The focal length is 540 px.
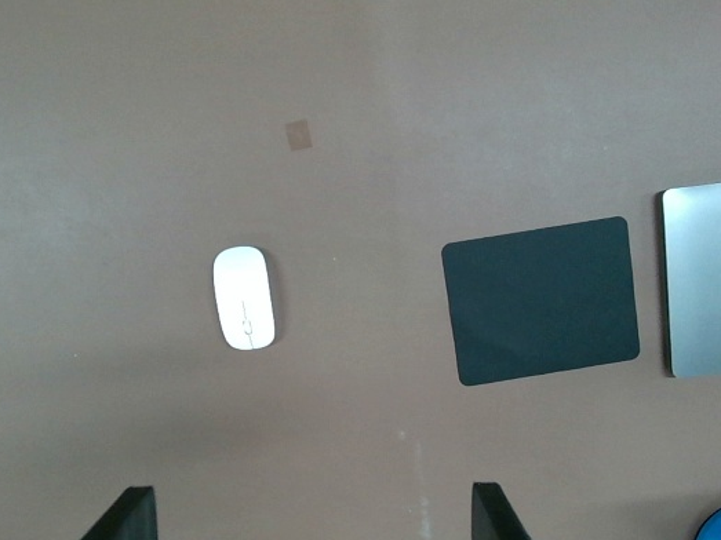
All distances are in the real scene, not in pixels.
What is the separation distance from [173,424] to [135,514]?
1.642ft

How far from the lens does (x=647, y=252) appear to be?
0.594m

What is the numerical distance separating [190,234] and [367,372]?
246 mm

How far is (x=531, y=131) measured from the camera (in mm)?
579

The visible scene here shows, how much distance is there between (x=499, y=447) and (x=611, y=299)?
0.684 feet

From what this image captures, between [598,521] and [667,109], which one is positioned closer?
[667,109]

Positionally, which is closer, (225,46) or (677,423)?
(225,46)

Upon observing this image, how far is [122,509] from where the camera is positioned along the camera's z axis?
131 millimetres

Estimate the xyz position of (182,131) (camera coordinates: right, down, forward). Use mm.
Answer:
(-189, -146, 568)

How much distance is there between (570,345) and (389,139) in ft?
0.996

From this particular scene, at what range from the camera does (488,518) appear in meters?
0.127

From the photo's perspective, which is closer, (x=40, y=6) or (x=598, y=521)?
(x=40, y=6)

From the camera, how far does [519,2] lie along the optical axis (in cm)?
56.7

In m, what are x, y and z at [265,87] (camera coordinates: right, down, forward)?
(-0.100, -0.191, 0.566)

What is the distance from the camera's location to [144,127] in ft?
1.857

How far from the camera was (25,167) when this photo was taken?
0.566 m

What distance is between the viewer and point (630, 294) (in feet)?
1.960

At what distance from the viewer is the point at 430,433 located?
604 mm

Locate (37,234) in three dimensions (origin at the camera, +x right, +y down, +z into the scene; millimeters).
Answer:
(-350, -38, 572)

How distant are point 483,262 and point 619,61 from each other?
255mm

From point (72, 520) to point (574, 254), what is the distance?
649 millimetres
